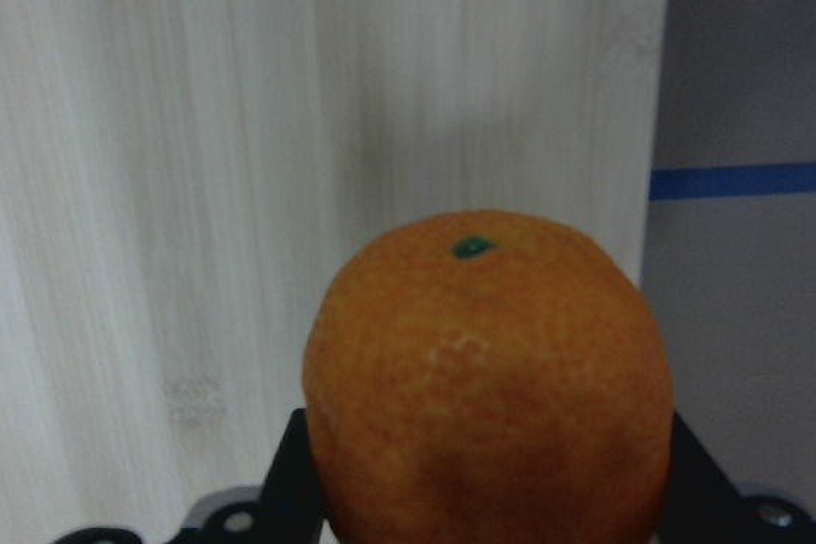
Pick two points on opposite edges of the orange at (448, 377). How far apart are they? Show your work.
Physical size ≈ 7.0 cm
Endpoints: (303, 377), (669, 377)
Size in pixels = 669 - 303 = 366 px
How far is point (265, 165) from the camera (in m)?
0.197
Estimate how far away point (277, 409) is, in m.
0.226
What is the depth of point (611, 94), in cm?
19.9
